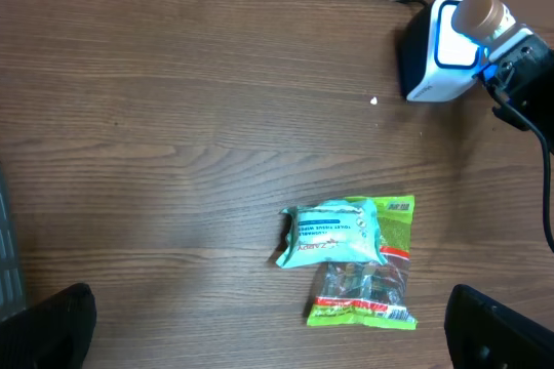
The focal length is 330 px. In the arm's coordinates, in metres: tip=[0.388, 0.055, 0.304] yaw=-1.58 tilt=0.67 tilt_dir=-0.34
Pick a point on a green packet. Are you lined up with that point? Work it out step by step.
Green packet: pixel (360, 298)
Going straight down, the gripper lands at: (198, 257)
Gap right in the picture: about 0.195 m
Gap up in the picture: about -0.048 m
Picture right, in the arm's axes = (cos(yaw), sin(yaw)) = (cos(-1.58), sin(-1.58)) = (-0.009, -1.000)
Picture up, in the arm's axes = (-sin(yaw), cos(yaw)) = (1.000, -0.009)
Move = gap right * picture right + gap up * picture up = 0.195 * (-0.009, -1.000) + (-0.048) * (1.000, -0.009) = (-0.050, -0.195) m
New position = tip + move = (0.388, 0.055) + (-0.050, -0.195) = (0.338, -0.140) m
Length of the move = sqrt((-0.050)^2 + (-0.195)^2) = 0.201 m
Lined up (within 0.02 m)? 0.201 >= 0.02, so no
